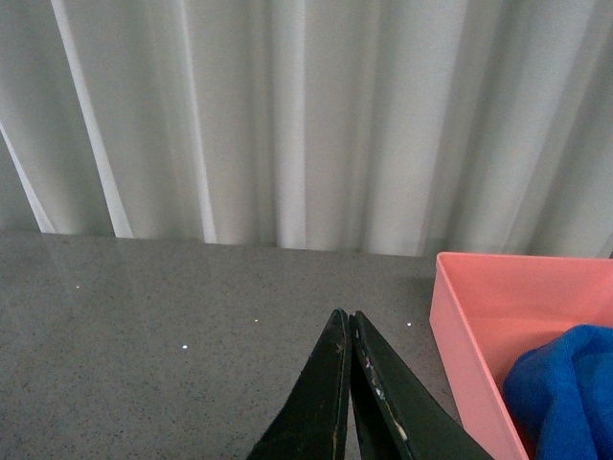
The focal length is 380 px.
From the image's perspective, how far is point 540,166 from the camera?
0.565 m

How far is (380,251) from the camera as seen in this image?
26.58 inches

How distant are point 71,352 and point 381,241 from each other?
0.483m

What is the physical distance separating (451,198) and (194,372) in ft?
1.575

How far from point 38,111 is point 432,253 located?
0.691 m

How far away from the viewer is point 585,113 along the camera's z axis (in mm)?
549

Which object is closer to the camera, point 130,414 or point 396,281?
point 130,414

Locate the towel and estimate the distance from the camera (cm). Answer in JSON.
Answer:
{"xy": [567, 388], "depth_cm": 33.3}

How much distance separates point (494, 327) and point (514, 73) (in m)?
0.346

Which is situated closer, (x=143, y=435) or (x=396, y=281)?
(x=143, y=435)

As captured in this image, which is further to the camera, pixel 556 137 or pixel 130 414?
pixel 556 137

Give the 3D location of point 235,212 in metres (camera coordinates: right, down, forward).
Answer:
(-0.122, -0.039, 0.652)

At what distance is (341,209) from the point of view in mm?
641

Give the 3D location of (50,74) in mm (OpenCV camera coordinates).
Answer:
(-387, -242, 569)

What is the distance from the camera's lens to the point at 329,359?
78 mm

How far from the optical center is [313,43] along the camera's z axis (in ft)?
1.596

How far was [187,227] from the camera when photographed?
0.712 meters

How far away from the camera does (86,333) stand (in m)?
0.495

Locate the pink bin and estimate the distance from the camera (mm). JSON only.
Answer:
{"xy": [479, 317], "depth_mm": 527}
